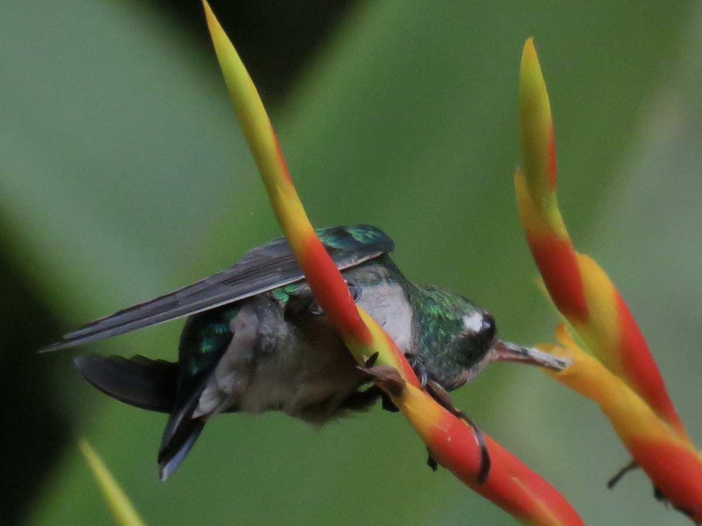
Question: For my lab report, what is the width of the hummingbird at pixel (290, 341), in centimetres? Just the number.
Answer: 2.8

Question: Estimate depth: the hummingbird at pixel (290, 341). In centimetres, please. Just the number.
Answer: 19.6

